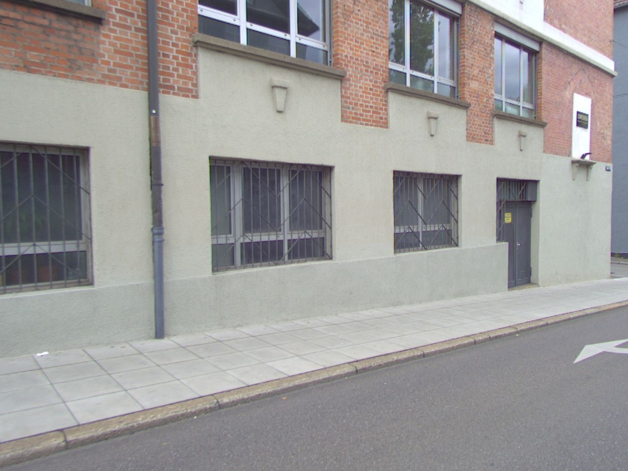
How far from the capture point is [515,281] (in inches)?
495

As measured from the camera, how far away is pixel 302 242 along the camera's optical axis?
7.87m

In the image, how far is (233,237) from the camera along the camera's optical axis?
7.00 meters

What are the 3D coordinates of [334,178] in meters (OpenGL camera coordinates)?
(0.35, 0.94, -8.02)

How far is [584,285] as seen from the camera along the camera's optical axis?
44.8ft

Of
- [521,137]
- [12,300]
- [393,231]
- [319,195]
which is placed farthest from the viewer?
[521,137]

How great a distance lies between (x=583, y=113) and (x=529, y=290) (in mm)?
6422

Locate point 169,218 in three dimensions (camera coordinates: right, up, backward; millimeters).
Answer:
(-1878, 216, -6107)

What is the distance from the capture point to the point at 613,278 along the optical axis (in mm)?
16214

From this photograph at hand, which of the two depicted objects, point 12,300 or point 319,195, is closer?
point 12,300

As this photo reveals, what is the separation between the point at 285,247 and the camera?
24.7ft

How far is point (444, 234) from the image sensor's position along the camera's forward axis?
1022 centimetres

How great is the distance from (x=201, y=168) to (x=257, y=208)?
3.81 ft

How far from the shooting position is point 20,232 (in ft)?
17.4

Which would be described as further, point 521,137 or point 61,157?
point 521,137

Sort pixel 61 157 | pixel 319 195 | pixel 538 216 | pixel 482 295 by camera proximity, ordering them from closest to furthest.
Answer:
1. pixel 61 157
2. pixel 319 195
3. pixel 482 295
4. pixel 538 216

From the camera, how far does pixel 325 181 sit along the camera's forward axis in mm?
8092

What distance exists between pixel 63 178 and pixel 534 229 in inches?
471

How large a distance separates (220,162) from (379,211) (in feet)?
10.6

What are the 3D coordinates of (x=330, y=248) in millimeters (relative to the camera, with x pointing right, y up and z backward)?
(288, -226, -8180)

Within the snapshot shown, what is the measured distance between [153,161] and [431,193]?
6.05 meters

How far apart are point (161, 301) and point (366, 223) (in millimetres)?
3969

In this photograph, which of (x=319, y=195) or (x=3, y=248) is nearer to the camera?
(x=3, y=248)
